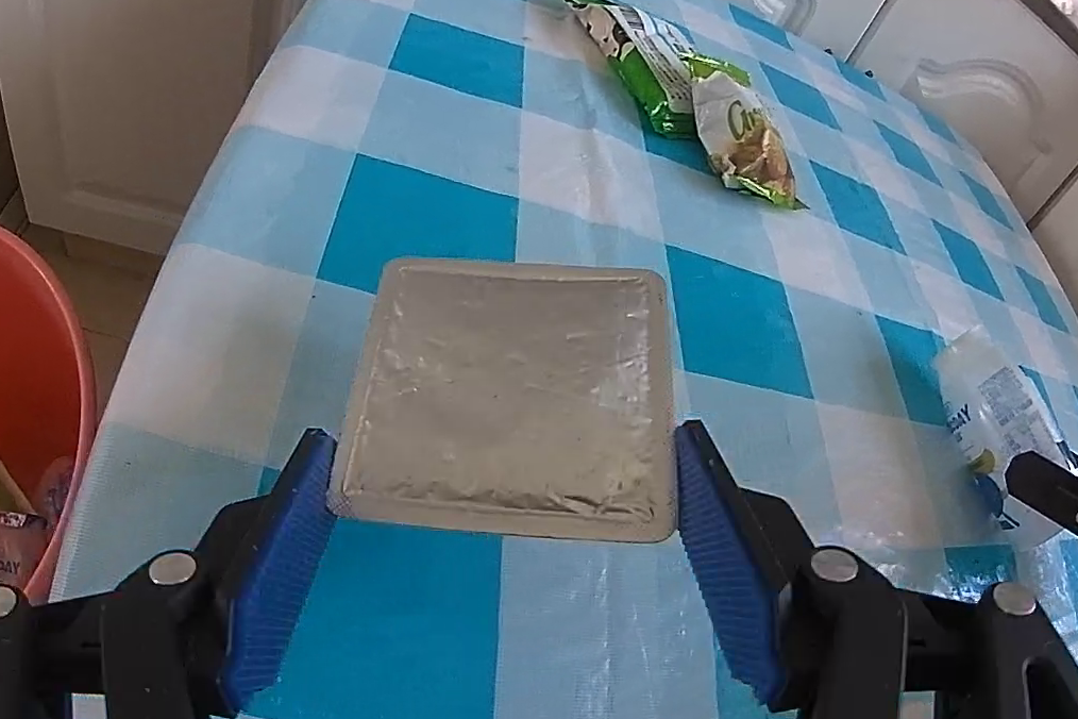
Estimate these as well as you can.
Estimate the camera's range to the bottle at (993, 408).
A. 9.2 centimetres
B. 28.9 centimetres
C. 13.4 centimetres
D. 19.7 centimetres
D. 19.7 centimetres

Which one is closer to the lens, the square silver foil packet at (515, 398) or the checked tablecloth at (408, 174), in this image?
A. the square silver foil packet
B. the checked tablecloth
A. the square silver foil packet

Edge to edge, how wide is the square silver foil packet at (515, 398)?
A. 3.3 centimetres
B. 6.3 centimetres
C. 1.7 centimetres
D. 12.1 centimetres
B. 6.3 centimetres

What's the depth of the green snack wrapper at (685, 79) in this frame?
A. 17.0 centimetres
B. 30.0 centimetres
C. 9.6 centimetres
B. 30.0 centimetres

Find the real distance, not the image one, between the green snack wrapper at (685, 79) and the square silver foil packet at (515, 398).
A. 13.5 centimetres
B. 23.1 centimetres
B. 23.1 centimetres

